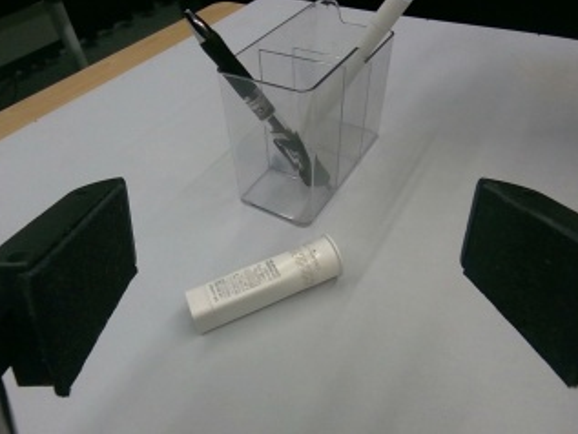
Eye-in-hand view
Operator: How long is the small white tube at x=239, y=292 please, in m?
Robot: 0.087 metres
